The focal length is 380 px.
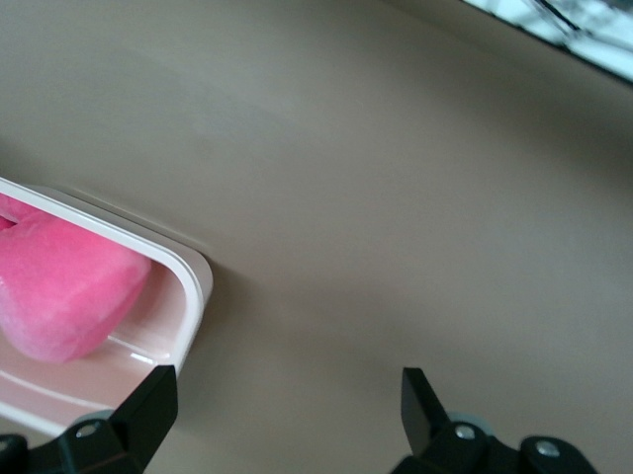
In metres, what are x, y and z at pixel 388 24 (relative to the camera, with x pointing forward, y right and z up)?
(0.494, 0.090, 0.279)

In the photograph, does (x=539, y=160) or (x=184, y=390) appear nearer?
(x=539, y=160)

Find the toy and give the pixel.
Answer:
[60,296]

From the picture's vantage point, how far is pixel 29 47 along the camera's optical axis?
50.4 cm

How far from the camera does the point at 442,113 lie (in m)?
0.505

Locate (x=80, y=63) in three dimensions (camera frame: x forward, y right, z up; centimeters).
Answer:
(50.5, -31.8, 23.4)

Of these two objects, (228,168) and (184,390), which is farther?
(184,390)

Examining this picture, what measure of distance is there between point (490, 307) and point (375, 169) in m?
0.250

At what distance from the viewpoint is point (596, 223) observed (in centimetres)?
51.6

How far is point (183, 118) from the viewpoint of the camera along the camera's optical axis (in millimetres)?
511

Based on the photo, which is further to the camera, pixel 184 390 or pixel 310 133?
pixel 184 390

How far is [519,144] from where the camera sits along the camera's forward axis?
0.507 meters

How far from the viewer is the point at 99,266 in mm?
428

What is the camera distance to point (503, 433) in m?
0.549

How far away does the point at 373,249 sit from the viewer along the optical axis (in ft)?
1.721

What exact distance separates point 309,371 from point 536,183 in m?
0.407

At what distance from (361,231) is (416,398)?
0.404 meters

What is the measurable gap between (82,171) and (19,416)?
30.5cm
